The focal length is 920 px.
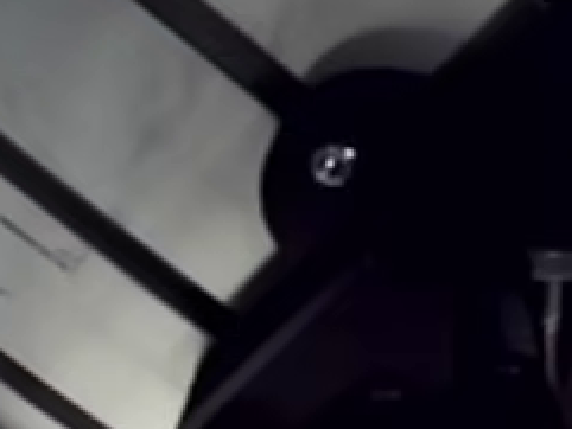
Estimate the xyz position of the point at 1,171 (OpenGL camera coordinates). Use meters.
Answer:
(-0.061, 0.009, -0.188)

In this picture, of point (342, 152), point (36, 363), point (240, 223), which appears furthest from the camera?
point (36, 363)

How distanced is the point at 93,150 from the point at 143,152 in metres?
0.011

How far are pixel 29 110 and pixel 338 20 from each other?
6.5cm

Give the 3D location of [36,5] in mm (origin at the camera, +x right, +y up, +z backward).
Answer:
(-49, 40, -169)

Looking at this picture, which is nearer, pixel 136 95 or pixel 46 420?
pixel 136 95

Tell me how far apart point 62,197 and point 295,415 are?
0.223 ft

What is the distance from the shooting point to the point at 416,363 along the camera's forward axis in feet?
0.599

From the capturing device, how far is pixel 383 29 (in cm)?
16.1

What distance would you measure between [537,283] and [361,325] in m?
0.036

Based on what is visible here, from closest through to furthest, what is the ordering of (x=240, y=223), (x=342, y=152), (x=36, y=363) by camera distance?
(x=342, y=152), (x=240, y=223), (x=36, y=363)

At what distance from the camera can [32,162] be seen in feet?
0.622

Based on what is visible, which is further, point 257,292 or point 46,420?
point 46,420

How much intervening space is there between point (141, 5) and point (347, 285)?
2.58 inches

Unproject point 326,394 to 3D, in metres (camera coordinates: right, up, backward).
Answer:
(0.008, -0.038, -0.188)

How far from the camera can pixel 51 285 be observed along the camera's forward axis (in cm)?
19.9

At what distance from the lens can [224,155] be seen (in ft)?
0.583

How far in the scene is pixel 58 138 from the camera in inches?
7.11

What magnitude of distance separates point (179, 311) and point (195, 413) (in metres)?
0.023

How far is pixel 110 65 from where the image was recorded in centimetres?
17.2

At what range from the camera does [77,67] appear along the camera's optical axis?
173mm

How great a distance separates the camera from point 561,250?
0.157m
